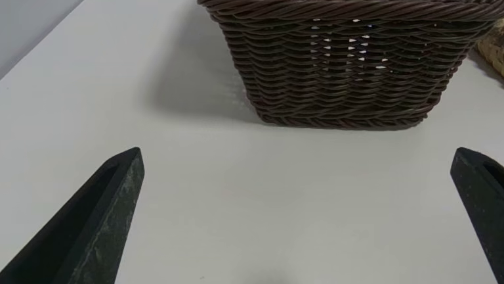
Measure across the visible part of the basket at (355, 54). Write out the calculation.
Actual size ~ 16.5 cm
Edges: (221, 30), (490, 30)
Apparent size = 490 - 221 = 269 px
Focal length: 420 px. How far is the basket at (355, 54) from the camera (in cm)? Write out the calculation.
Depth = focal length * actual size / apparent size = 420 * 16.5 / 269 = 25.8 cm
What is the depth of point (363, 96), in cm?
30.4
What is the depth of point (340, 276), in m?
0.241
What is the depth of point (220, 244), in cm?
25.6
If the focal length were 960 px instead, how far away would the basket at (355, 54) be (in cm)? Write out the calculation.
Depth = focal length * actual size / apparent size = 960 * 16.5 / 269 = 58.9 cm
